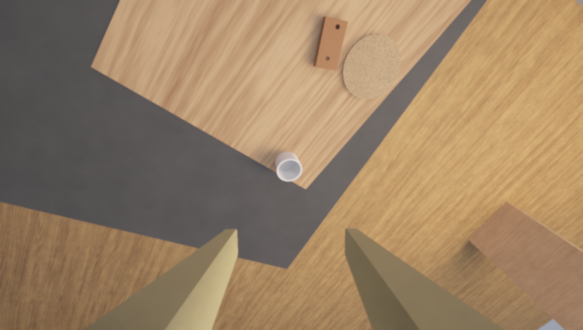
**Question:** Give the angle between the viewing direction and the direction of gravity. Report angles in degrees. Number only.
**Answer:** 31

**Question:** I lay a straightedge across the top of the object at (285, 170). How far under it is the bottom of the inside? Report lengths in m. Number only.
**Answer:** 0.027

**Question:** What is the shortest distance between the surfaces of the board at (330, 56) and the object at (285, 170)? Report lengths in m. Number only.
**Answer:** 0.136

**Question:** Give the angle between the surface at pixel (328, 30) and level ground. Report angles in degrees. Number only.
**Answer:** 0

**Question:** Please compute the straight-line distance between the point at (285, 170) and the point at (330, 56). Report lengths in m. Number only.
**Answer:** 0.190

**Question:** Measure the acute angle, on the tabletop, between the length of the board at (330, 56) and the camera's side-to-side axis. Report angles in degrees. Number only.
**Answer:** 80

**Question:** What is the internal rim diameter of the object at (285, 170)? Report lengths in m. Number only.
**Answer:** 0.037

